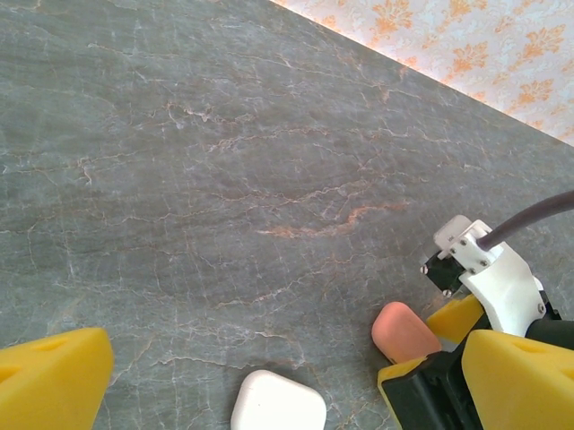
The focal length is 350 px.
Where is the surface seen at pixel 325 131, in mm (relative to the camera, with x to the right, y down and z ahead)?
(44, -89, 369)

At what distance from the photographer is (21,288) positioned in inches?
8.02

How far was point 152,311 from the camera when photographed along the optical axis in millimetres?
227

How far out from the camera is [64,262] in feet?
0.716

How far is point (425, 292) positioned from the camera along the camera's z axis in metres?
0.331

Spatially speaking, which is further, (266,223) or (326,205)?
(326,205)

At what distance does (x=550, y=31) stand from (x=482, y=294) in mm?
485

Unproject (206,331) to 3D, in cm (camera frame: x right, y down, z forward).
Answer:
(-5.1, 7.7, 23.6)

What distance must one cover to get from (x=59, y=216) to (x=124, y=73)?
0.139 m

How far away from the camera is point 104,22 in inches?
12.26

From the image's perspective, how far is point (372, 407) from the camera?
261 millimetres

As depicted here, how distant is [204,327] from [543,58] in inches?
23.62

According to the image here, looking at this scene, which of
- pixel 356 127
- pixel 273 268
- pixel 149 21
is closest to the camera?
pixel 273 268

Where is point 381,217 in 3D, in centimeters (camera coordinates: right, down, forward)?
(9.8, 0.1, 35.0)

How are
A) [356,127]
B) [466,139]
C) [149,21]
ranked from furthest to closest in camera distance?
[466,139] → [356,127] → [149,21]

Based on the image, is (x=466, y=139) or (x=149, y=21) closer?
(x=149, y=21)

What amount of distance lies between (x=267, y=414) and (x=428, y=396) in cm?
9.5

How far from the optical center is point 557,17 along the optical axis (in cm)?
46.3

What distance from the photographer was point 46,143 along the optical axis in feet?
0.804

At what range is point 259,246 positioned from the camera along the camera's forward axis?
0.280 m

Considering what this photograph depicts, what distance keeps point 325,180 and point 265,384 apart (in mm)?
191

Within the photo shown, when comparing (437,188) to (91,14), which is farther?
(437,188)

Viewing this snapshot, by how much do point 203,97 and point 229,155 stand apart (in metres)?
0.064
